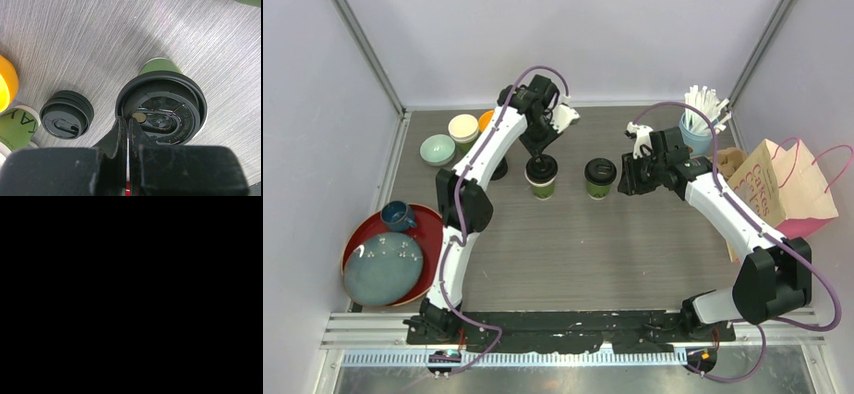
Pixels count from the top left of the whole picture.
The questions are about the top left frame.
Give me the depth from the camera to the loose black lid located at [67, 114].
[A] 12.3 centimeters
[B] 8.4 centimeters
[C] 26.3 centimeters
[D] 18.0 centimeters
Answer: C
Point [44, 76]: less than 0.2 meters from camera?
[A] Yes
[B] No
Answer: B
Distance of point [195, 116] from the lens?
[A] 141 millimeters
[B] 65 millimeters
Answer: A
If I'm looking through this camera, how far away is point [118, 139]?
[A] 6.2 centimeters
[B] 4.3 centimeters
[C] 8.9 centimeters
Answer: C
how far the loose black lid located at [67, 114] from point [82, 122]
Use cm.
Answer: 2.8 centimeters.
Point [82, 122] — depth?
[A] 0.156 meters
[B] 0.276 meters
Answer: B
